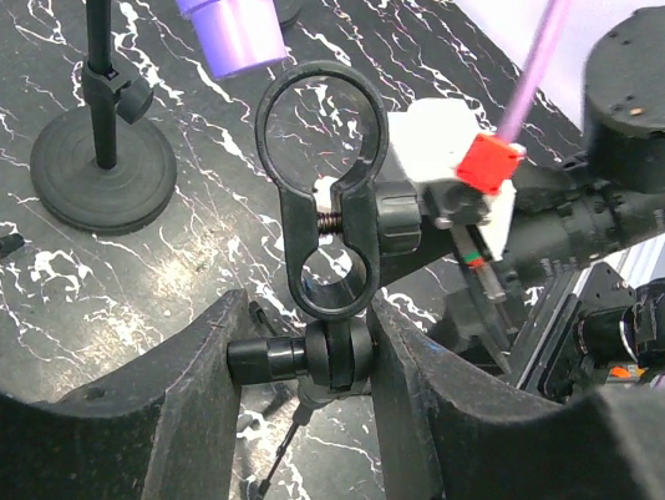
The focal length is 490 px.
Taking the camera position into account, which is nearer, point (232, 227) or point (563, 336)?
point (232, 227)

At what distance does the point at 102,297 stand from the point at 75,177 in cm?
9.9

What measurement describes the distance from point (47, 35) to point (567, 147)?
0.61 metres

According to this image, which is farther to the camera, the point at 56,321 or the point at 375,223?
the point at 56,321

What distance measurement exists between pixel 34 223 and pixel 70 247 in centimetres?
3.3

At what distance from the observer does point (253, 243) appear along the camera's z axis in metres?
0.45

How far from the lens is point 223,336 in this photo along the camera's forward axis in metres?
0.11

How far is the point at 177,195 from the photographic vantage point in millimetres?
430

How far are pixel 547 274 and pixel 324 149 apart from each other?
0.971 feet

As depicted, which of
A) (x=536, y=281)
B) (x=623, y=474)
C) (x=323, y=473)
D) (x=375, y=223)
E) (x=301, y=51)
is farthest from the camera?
(x=301, y=51)

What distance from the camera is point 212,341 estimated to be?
0.10m

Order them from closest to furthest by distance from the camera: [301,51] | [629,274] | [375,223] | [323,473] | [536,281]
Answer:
[375,223], [536,281], [323,473], [301,51], [629,274]

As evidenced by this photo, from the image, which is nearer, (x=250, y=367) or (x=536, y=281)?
(x=250, y=367)

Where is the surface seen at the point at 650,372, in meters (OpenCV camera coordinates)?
(0.315, 0.121, 0.492)

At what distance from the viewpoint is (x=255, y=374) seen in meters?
0.08

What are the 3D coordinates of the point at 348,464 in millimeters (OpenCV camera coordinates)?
(2, 28, 65)

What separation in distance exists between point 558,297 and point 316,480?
35.0cm

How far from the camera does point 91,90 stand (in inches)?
11.32

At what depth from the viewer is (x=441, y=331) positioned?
0.26m

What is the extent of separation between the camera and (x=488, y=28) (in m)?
0.66

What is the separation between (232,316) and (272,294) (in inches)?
12.50

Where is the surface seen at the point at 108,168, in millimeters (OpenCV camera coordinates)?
(-184, -66, 392)

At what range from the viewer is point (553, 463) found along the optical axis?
3.2 centimetres
